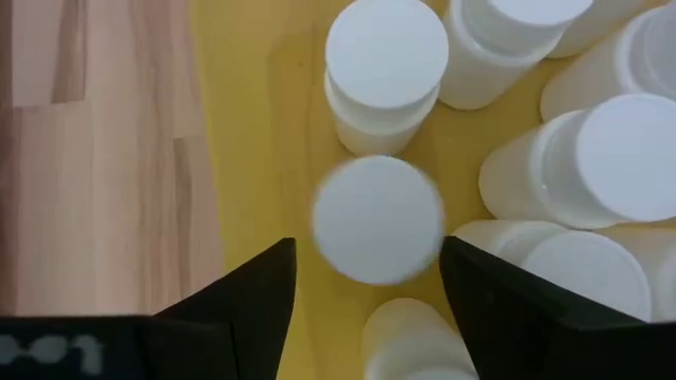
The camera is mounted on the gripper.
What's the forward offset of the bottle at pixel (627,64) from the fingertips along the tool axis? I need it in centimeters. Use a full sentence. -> The bottle at pixel (627,64) lies ahead of the gripper tips, along the gripper axis, by 2.2cm.
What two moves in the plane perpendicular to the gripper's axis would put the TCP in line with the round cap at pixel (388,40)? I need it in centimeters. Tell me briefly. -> Go 0.3cm right and 6.3cm up.
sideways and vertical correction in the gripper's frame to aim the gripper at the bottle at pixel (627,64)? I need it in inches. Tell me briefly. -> Move the gripper 3.3in right and 2.3in up.
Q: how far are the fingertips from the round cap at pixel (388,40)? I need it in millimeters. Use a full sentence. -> The straight-line distance between the gripper tips and the round cap at pixel (388,40) is 63mm.
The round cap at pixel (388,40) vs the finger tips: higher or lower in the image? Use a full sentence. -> The round cap at pixel (388,40) is higher in the image.
